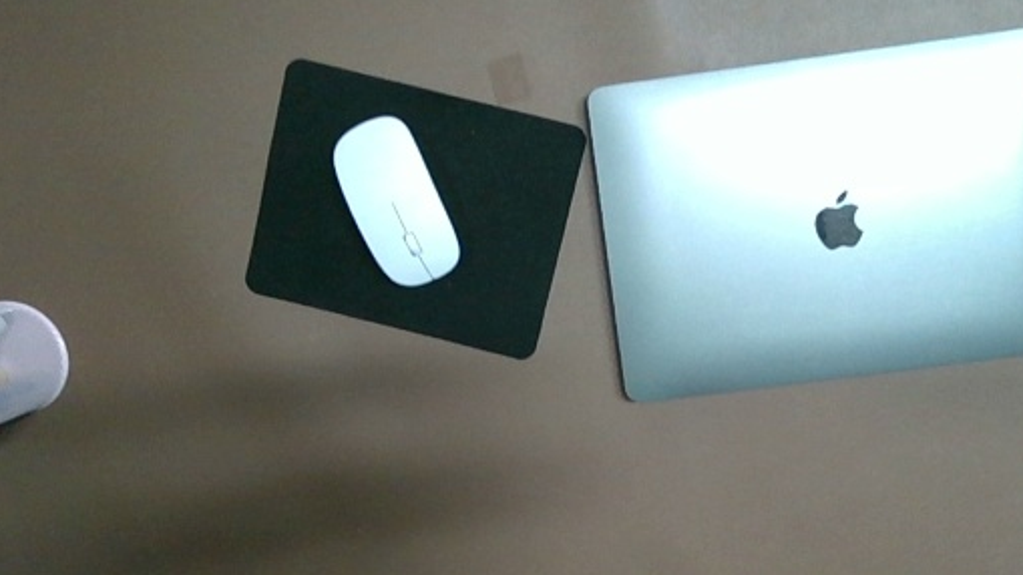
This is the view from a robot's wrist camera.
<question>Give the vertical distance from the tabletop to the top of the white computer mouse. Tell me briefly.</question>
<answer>Its top is 0.026 meters up.</answer>
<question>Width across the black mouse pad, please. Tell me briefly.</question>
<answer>0.204 meters or so.</answer>
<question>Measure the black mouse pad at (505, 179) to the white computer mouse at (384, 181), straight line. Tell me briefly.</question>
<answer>Estimated: 0.078 meters.</answer>
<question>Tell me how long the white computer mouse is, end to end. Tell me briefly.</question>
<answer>0.109 meters end to end.</answer>
